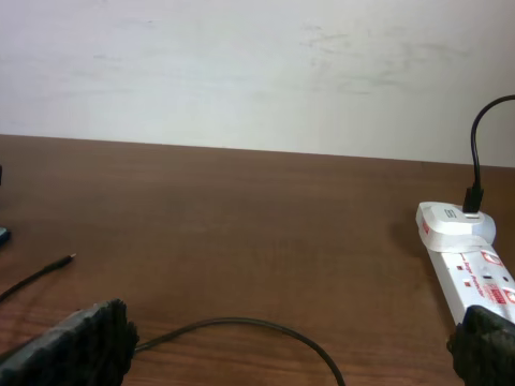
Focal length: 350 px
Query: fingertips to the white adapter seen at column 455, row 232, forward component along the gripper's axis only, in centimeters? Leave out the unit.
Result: 22.7
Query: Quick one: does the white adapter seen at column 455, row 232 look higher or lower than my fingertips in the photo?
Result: higher
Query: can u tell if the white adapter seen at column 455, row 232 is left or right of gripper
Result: right
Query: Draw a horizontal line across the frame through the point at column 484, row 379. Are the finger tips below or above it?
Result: above
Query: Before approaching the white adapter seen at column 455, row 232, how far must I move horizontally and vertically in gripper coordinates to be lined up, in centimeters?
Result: right: 15.7 and down: 10.9
